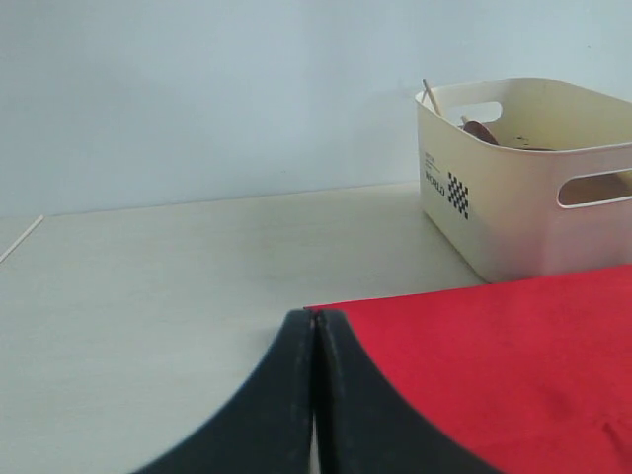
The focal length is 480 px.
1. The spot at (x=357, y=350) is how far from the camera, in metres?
0.095m
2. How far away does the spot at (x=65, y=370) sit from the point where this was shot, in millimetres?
402mm
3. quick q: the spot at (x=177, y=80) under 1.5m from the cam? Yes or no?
Yes
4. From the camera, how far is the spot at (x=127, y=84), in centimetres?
60.2cm
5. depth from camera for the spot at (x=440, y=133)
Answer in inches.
19.0in
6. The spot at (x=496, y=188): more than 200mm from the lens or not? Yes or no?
Yes
